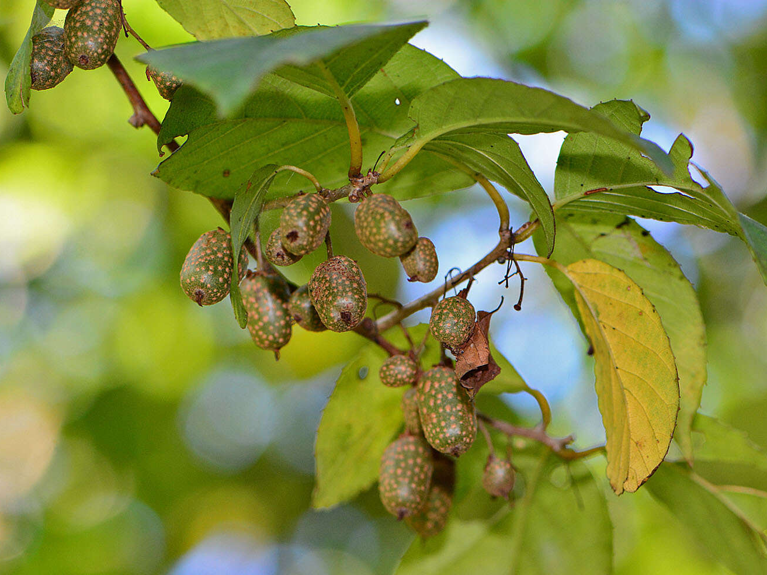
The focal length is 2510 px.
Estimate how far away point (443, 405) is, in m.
0.677
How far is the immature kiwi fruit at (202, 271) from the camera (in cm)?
66.7
